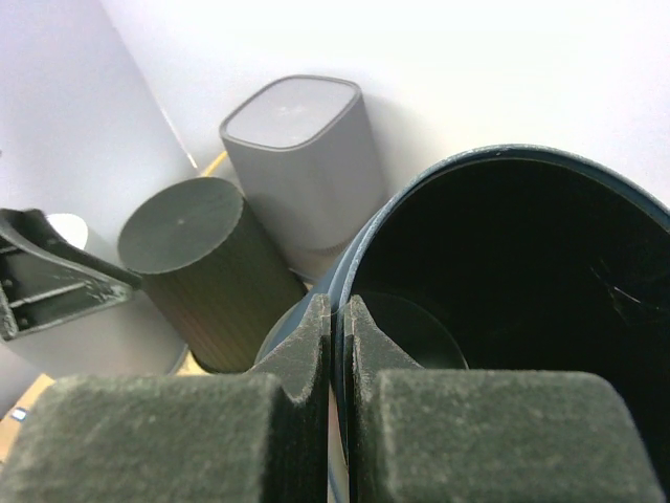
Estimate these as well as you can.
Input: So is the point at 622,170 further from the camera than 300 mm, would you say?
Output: yes
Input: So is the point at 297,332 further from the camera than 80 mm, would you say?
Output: yes
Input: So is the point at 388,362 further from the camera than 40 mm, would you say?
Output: yes
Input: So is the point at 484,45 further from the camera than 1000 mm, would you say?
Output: no
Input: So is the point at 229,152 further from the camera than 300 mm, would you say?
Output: yes
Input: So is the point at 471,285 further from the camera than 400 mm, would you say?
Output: no
